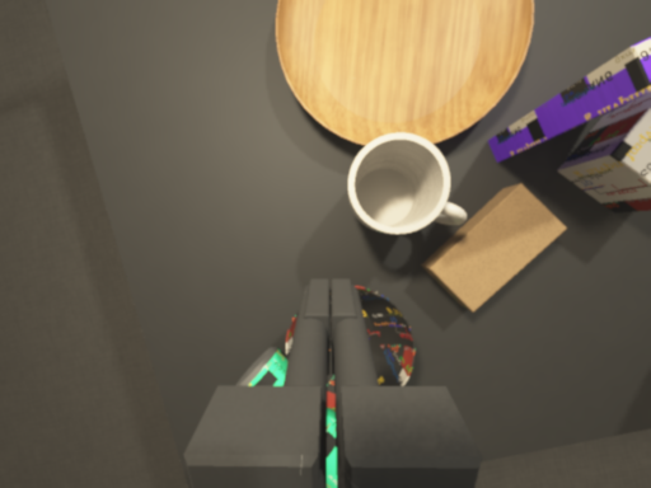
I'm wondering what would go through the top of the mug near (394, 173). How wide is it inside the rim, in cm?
6.4

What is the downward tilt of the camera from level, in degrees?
85

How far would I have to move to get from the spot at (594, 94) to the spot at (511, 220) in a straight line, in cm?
10.2

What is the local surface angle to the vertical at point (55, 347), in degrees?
90

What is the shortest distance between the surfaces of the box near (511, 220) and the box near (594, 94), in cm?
2.6

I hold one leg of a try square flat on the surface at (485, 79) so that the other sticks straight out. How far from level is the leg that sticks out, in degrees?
62

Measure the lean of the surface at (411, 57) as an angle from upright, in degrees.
90

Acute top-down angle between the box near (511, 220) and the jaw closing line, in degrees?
44

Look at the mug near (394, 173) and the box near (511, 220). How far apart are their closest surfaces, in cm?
1.7

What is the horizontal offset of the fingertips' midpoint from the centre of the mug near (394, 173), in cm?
8.3

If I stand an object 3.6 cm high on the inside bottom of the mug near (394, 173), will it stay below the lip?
yes

